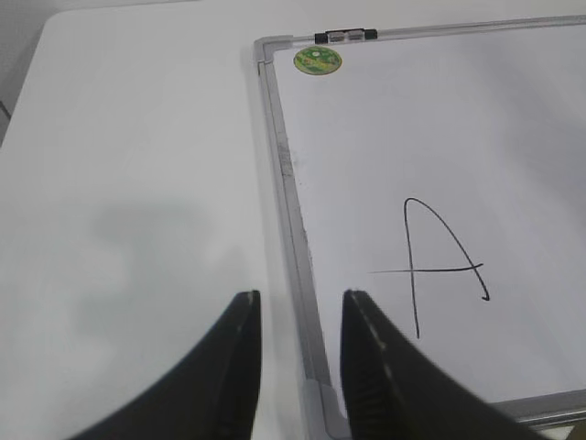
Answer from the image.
Need the farther of the surface at (41, 384) and the surface at (444, 195) from the camera. Format: JSON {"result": "surface at (444, 195)"}
depth from camera for the surface at (286, 392)
Measure in millimetres. Format: JSON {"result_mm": 309}
What's the depth to the surface at (441, 326), in millimetres? Format: JSON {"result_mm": 339}
How far away from the viewer does the surface at (148, 294) sit, in millimetres? Format: JSON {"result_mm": 354}
Is the surface at (39, 164) located more distant from the camera compared to the surface at (274, 405)? Format: JSON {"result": true}
Between the surface at (148, 294) and the surface at (441, 326), what's the distance, in millimetres? Format: JSON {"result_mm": 226}
How far off is the surface at (274, 405) from the surface at (39, 164), in millimetres? Format: JSON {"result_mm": 320}
